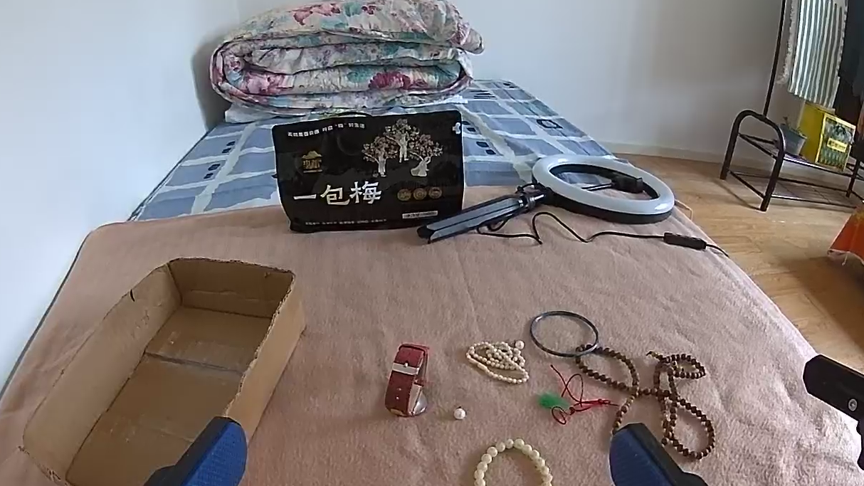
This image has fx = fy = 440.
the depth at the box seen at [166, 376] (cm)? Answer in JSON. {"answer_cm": 35.8}
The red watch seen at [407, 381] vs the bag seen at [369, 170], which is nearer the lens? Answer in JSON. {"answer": "red watch"}
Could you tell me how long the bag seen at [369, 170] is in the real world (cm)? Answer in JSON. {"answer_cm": 23.9}
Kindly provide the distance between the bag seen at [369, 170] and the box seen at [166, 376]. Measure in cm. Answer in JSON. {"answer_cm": 34.0}
